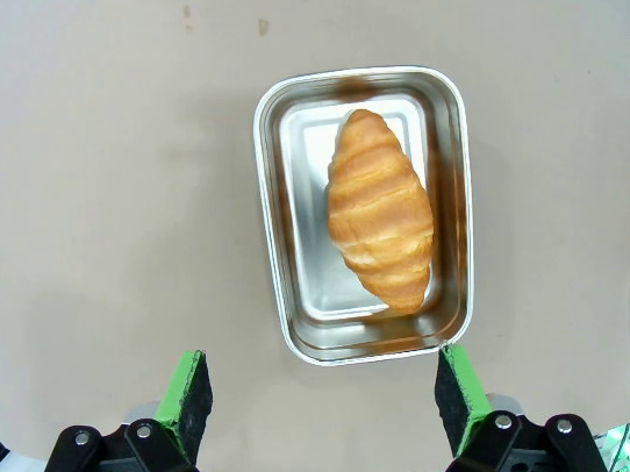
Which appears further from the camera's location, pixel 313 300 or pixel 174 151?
pixel 313 300

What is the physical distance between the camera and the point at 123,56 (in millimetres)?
275

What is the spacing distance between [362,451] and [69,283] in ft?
1.000

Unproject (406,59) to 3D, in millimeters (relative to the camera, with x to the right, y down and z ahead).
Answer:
(65, -126, 279)

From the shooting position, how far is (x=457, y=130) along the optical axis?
0.244m

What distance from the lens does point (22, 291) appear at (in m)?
0.318

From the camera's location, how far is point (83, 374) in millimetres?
338

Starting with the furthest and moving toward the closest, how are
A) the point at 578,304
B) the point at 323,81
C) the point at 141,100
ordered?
the point at 578,304
the point at 141,100
the point at 323,81

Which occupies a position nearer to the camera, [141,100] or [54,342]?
[141,100]

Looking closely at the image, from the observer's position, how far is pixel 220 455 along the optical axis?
359mm

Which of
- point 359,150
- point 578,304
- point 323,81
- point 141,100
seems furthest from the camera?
point 578,304

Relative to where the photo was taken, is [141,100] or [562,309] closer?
[141,100]

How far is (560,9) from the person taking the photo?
10.49 inches

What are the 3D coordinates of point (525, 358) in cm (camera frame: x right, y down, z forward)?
(19.1, 11.0, 33.8)

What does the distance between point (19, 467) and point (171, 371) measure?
4.404ft

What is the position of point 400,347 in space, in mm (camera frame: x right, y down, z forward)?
(60, 77, 283)

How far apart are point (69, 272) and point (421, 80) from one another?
31.0cm

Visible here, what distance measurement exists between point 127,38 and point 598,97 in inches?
14.91

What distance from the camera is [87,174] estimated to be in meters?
0.296

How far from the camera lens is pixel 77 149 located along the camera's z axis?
29.1 centimetres

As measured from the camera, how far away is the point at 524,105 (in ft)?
0.938

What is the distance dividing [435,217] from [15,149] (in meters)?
0.345

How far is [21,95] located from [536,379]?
20.61 inches
